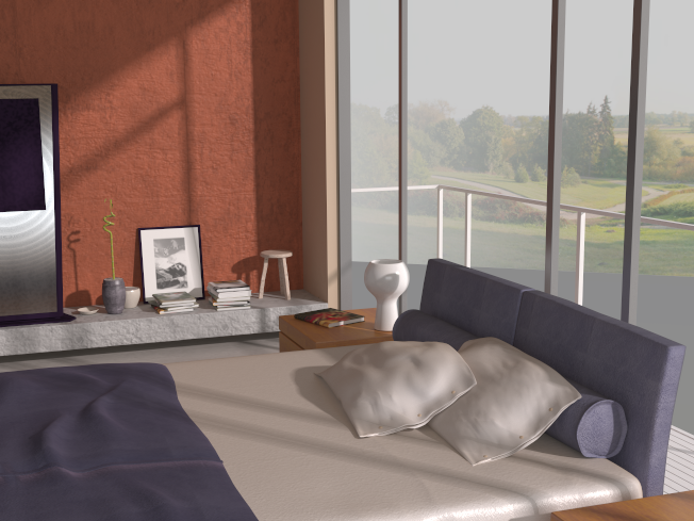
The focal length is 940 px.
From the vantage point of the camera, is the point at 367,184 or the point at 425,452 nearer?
the point at 425,452

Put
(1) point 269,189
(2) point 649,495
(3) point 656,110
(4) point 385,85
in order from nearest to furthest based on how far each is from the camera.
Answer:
(2) point 649,495 → (1) point 269,189 → (3) point 656,110 → (4) point 385,85

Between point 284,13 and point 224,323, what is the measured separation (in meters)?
2.34

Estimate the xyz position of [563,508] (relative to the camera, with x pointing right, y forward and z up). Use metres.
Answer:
(0.62, 2.74, -0.71)

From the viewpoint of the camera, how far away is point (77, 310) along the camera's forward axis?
21.2 feet

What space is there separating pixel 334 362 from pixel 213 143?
3255mm

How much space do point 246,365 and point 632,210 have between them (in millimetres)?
1694

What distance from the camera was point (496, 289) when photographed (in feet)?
12.6

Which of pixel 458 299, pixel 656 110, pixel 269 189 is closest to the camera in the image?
pixel 458 299

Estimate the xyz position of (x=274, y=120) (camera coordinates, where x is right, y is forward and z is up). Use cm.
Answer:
(-55, 706, 104)

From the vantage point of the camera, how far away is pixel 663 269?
73.3 feet

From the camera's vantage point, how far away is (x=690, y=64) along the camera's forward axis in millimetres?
21505

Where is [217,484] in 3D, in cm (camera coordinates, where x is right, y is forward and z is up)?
(-38, 274, -65)

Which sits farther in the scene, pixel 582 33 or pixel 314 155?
pixel 582 33

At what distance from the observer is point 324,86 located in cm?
658

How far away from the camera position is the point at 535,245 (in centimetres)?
2321

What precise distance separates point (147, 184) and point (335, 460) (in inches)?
168

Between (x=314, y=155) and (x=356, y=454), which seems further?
(x=314, y=155)

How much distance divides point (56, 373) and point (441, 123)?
20350mm

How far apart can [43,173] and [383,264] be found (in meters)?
2.73

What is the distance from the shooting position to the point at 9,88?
6011 millimetres

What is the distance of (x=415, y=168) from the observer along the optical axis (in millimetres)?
23891

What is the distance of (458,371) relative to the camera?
3315 millimetres
